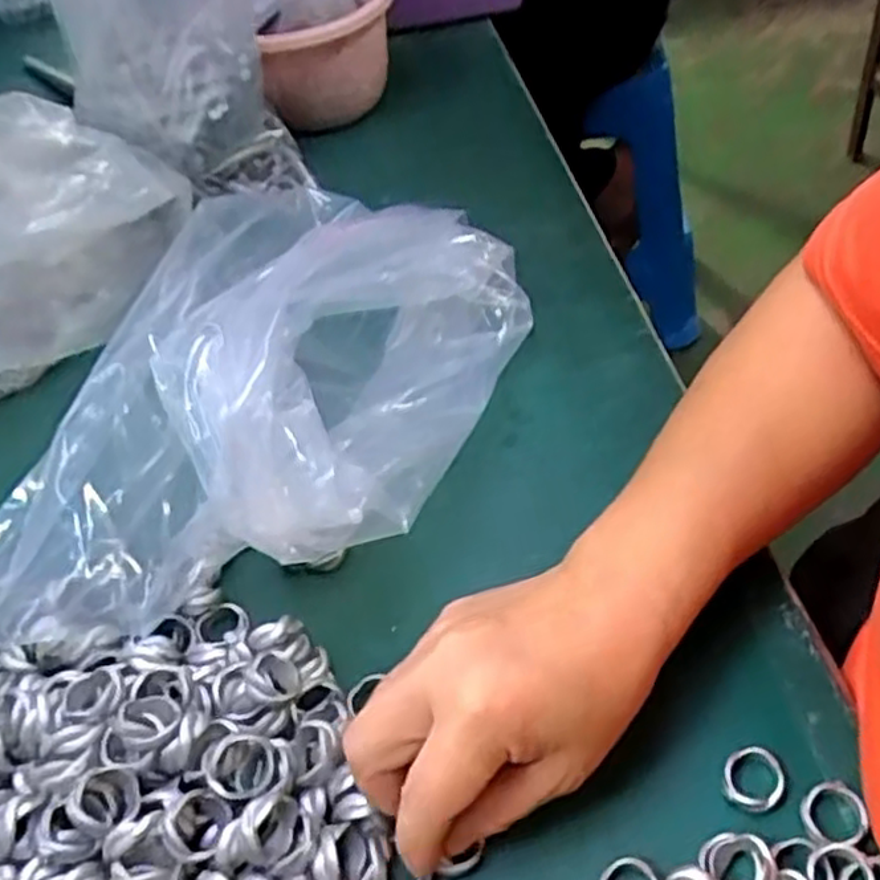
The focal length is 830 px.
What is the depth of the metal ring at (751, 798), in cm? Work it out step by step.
Edge pixels: (755, 745), (755, 813)
Real size ≈ 2.6 cm
Apparent size = 813 - 745 = 68 px
Distance from the camera = focal length × real size / apparent size = 830 × 2.6 / 68 = 31.7 cm
